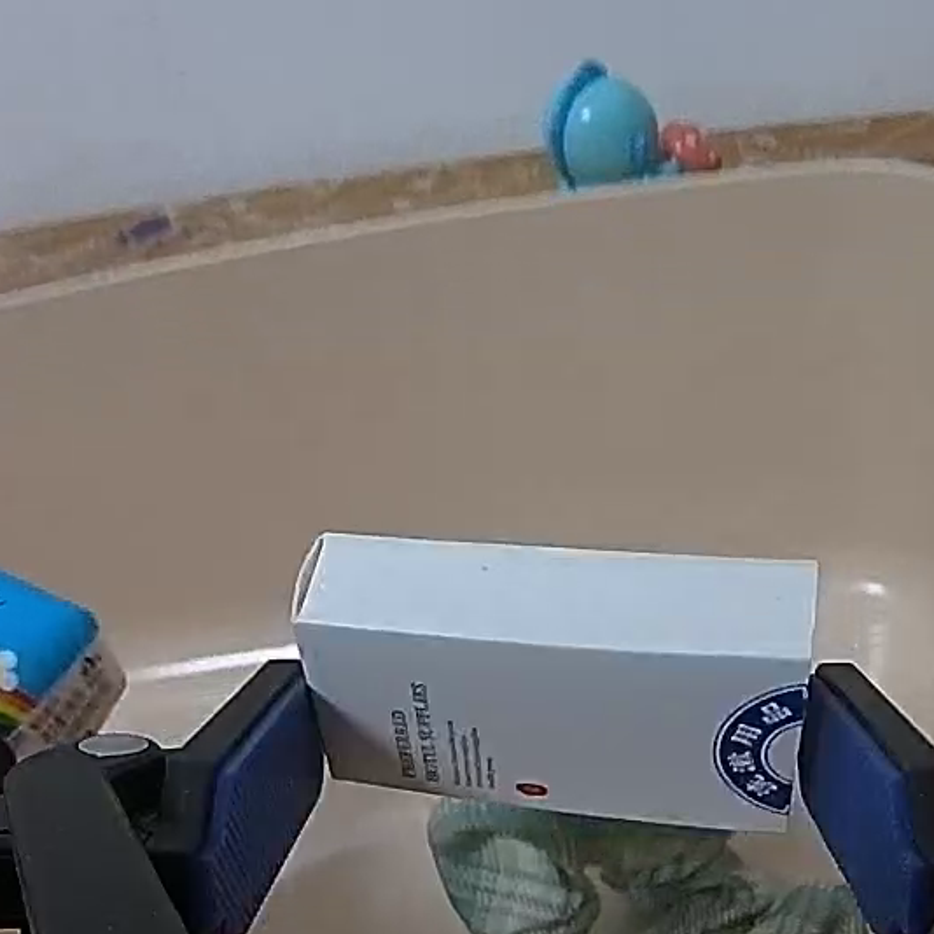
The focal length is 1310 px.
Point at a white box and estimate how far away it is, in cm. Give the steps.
Pixel: (562, 676)
Edges: (303, 670), (803, 698)
Size in the image = sqrt((803 - 303)^2 + (698 - 670)^2) = 501 px
True size: about 5.1 cm
Depth = focal length * true size / size in the image = 1310 * 5.1 / 501 = 13.3 cm
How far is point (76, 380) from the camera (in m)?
0.30
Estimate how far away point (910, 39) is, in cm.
56.5
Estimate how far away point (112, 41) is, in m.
0.59
